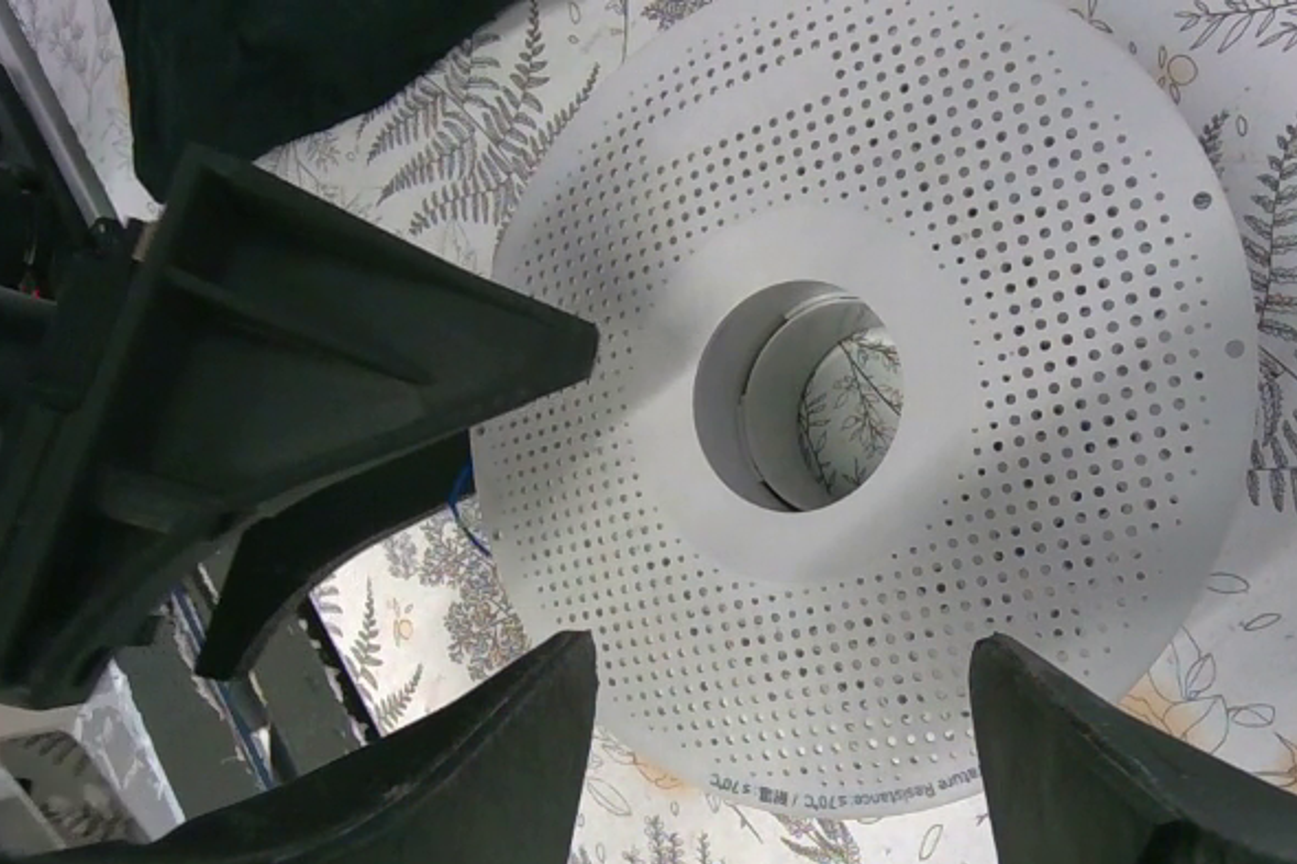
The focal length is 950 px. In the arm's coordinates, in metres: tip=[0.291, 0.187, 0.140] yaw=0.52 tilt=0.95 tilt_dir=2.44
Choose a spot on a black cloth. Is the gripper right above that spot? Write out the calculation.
Black cloth: pixel (251, 71)
Going straight down, the gripper lands at: (922, 619)
Error right in the image ≈ -0.287 m
Error up in the image ≈ 0.203 m
Image right, in the arm's axes = (cos(yaw), sin(yaw)) = (cos(0.52), sin(0.52)) = (0.868, 0.497)
Image up, in the arm's axes = (-sin(yaw), cos(yaw)) = (-0.497, 0.868)
Move = error right * image right + error up * image up = -0.287 * (0.868, 0.497) + 0.203 * (-0.497, 0.868) = (-0.350, 0.034) m
New position = tip + move = (0.291, 0.187) + (-0.350, 0.034) = (-0.059, 0.221) m
Distance to move = sqrt((-0.350)^2 + 0.034^2) = 0.352 m
Lined up (within 0.02 m)? 0.352 >= 0.02, so no
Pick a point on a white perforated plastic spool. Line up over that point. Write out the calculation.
White perforated plastic spool: pixel (930, 159)
Going straight down, the gripper lands at: (922, 619)
Error right in the image ≈ 0.003 m
Error up in the image ≈ 0.102 m
Image right, in the arm's axes = (cos(yaw), sin(yaw)) = (cos(0.52), sin(0.52)) = (0.868, 0.497)
Image up, in the arm's axes = (-sin(yaw), cos(yaw)) = (-0.497, 0.868)
Move = error right * image right + error up * image up = 0.003 * (0.868, 0.497) + 0.102 * (-0.497, 0.868) = (-0.048, 0.090) m
New position = tip + move = (0.291, 0.187) + (-0.048, 0.090) = (0.243, 0.277) m
Distance to move = sqrt((-0.048)^2 + 0.090^2) = 0.102 m
Lined up before moving (within 0.02 m)? 0.102 >= 0.02, so no
